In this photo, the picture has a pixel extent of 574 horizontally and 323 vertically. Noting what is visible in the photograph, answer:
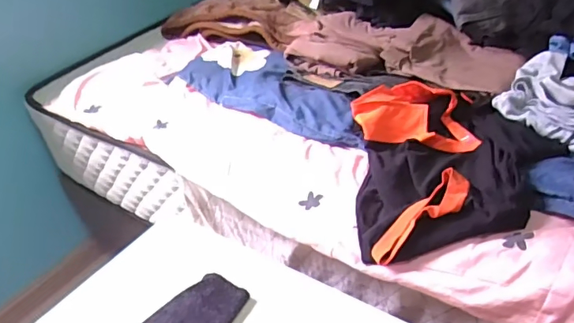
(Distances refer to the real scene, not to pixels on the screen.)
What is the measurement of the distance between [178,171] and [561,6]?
0.712 m

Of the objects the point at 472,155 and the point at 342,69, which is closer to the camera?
the point at 472,155

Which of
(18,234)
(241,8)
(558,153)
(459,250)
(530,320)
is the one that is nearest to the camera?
(530,320)

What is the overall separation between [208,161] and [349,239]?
0.909 feet

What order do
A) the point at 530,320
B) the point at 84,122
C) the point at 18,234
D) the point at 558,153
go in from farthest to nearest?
the point at 18,234, the point at 84,122, the point at 558,153, the point at 530,320

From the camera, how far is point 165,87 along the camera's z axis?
3.270ft

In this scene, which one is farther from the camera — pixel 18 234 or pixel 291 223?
pixel 18 234

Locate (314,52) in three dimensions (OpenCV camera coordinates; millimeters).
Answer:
(52, -202, 938)

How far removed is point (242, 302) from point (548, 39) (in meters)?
0.676

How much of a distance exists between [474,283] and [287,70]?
0.571 meters

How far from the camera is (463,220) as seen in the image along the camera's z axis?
23.35 inches

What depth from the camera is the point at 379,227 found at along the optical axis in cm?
64.6

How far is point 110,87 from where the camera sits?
3.319 ft

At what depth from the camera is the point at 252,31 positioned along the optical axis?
1098 mm

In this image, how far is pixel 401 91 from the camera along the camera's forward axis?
827 mm

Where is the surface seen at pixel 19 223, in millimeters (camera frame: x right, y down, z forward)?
(-672, 156, 1302)

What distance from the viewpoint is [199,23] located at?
118.1 centimetres

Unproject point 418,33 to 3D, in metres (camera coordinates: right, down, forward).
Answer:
(0.253, -0.245, 0.959)

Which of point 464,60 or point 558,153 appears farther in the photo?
point 464,60

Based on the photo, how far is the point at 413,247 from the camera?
2.001ft

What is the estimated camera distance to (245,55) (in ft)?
3.530

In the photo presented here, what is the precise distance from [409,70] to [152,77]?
50.9 centimetres

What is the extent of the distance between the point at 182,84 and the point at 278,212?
387mm
